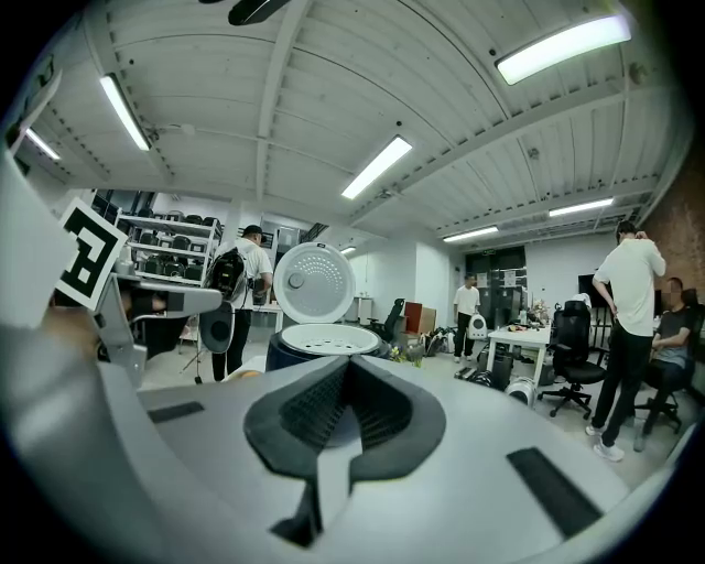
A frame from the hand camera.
Question: What's the extra depth of the surface at column 224, row 197 beyond the surface at column 411, row 151? [metres] No need to be exact.
Answer: 0.9

Question: Looking at this photo, what's the depth of the surface at column 349, row 272? [metres] No need to be exact.
Answer: 0.6

Question: Along the viewing direction, how far away is the surface at column 256, row 181? [metres] No need to be exact.
Answer: 2.5

Question: Please identify which of the surface at column 328, row 203 and the surface at column 410, row 194 is nearest the camera.
Answer: surface at column 410, row 194

Question: What's the distance to the surface at column 478, row 348 from the camera position? [metres] No need to be exact.
Answer: 3.0

